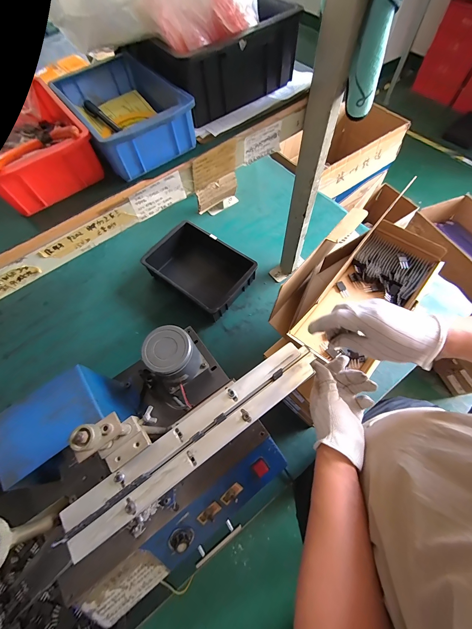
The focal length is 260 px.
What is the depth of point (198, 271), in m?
0.739
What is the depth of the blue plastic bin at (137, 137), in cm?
37.0
